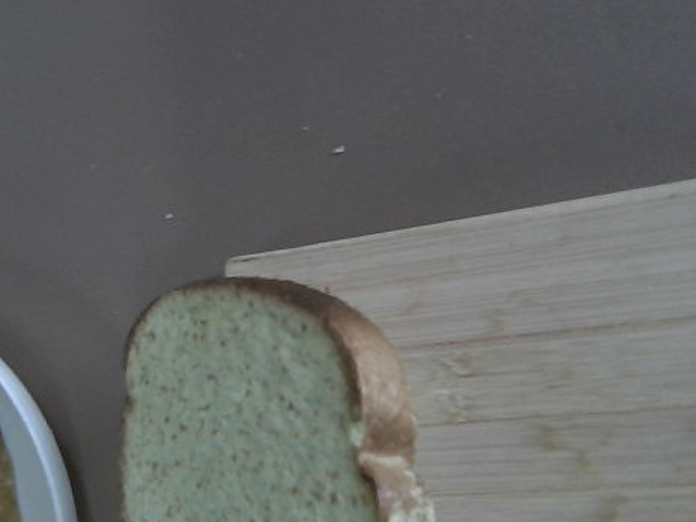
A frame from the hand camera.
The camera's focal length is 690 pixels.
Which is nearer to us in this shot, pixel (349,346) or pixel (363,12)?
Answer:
Pixel (349,346) is in front.
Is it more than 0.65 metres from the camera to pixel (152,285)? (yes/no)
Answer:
No.
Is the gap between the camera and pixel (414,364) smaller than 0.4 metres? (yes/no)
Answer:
Yes.
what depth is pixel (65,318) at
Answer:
Roughly 0.282 metres.
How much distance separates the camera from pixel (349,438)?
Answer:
Depth: 0.125 metres.
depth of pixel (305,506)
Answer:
Maybe 0.129 metres.
